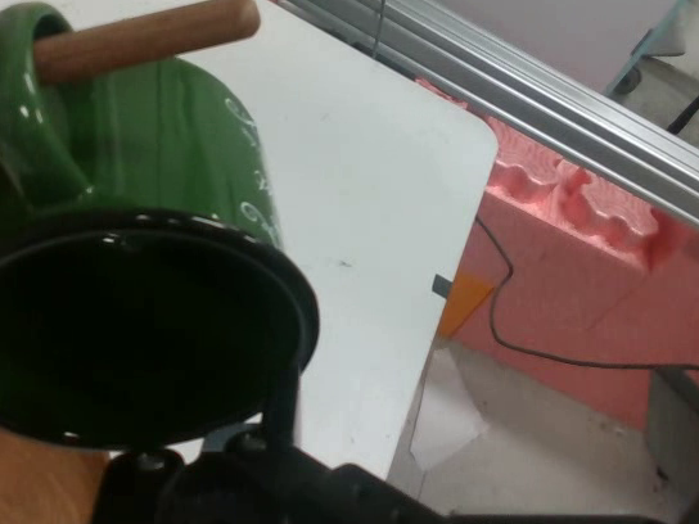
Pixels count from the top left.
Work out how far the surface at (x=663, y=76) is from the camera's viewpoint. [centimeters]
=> Roughly 206.8cm
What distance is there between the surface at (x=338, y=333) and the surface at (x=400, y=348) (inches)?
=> Roughly 1.7in
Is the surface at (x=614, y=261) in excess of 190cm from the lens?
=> No
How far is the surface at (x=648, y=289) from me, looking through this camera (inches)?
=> Roughly 43.2in
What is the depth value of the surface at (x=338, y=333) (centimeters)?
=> Roughly 49.7cm
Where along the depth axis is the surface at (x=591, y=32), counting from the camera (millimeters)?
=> Roughly 1008mm
